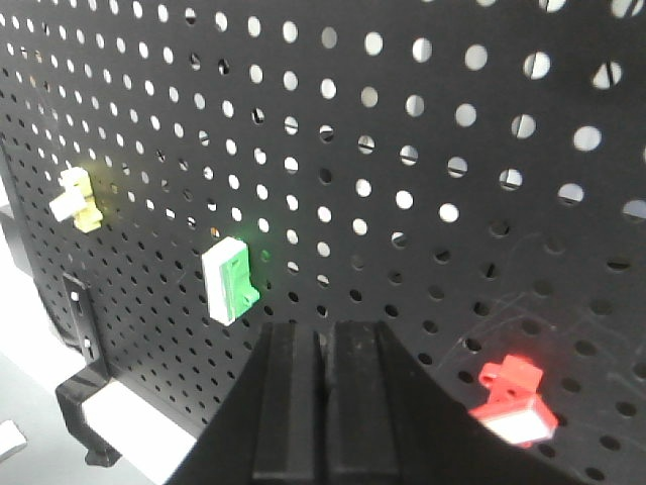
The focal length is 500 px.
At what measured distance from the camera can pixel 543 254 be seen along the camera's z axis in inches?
6.33

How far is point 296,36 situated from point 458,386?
14.8 centimetres

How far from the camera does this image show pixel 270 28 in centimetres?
18.4

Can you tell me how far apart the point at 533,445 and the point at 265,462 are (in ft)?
0.54

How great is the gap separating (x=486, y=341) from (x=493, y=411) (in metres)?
0.03

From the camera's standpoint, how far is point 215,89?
211 mm

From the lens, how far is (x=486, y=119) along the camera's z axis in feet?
0.50

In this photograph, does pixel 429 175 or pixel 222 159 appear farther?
pixel 222 159

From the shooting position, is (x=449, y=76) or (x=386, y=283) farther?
(x=386, y=283)

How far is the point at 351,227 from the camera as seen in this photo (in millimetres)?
198

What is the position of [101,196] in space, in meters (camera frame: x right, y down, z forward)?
(-0.134, -0.019, 0.307)

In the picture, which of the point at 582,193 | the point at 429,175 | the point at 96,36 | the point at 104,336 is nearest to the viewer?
the point at 582,193

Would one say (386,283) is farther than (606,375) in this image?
Yes

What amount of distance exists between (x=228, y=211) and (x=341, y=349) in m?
0.16

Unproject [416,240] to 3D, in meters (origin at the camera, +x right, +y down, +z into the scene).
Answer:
(0.034, 0.005, 0.184)

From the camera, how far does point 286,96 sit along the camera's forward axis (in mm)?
191

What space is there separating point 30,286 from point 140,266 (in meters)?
0.28

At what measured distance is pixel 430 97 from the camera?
0.16 m

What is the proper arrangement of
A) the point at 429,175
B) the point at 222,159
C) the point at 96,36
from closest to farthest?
the point at 429,175
the point at 222,159
the point at 96,36

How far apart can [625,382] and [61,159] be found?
0.32 m

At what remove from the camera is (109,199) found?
302 mm

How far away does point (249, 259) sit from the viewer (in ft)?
0.80

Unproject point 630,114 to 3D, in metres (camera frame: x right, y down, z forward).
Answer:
(0.081, -0.030, 0.133)
